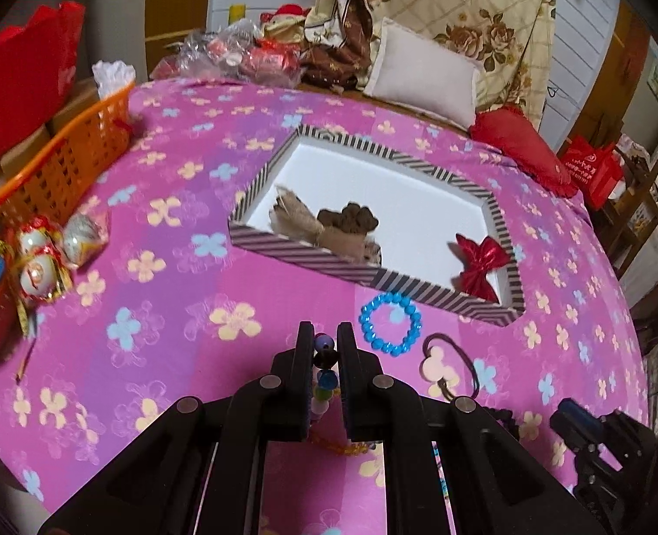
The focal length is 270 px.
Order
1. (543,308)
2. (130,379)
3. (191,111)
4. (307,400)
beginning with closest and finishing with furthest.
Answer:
(307,400) → (130,379) → (543,308) → (191,111)

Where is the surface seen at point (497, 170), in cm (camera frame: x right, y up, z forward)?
(41.2, 23.5, 53.2)

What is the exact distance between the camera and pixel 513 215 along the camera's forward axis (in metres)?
0.42

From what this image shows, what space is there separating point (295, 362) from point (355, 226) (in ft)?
0.70

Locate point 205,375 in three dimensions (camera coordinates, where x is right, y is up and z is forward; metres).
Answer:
(-0.099, -0.086, 0.187)

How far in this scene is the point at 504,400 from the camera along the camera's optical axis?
21.3 centimetres

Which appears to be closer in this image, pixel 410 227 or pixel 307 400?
pixel 307 400

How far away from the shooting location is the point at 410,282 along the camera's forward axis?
238 millimetres

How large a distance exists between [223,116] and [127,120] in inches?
7.49

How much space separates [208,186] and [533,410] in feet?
1.58

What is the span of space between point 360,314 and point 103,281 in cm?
26.8

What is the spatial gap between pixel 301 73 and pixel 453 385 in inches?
34.70

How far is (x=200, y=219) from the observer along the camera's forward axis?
0.903 feet

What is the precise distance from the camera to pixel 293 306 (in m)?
0.24

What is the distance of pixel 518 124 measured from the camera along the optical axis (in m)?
0.66

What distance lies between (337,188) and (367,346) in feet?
0.69

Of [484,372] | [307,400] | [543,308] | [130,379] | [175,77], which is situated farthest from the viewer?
[175,77]

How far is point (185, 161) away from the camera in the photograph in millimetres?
336

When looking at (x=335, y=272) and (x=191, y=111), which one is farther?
(x=191, y=111)

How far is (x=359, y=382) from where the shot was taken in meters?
0.08

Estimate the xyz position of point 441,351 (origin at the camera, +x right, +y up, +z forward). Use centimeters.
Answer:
(10.7, -7.9, 23.1)

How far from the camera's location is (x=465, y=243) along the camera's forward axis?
29.9cm

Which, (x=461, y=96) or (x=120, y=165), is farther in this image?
(x=461, y=96)
